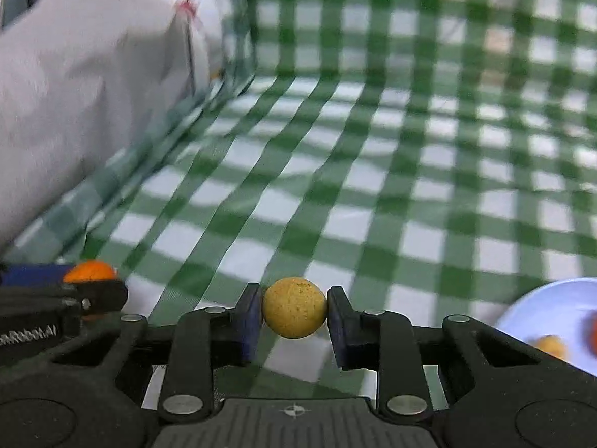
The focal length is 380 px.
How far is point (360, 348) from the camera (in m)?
0.095
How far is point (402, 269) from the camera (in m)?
0.269
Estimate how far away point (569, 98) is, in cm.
38.7
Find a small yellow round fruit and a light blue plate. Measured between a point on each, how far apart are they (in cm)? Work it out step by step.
Small yellow round fruit: pixel (294, 305), depth ≈ 13.3 cm
Light blue plate: pixel (551, 305), depth ≈ 21.0 cm
Offset in the image plane ≈ 17.8 cm
Depth offset = 21.0 - 13.3 = 7.7 cm
Distance = √(offset in the image plane² + depth offset²) = √(17.8² + 7.7²) = 19.4 cm
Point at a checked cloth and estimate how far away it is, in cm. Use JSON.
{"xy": [470, 115], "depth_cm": 40.9}
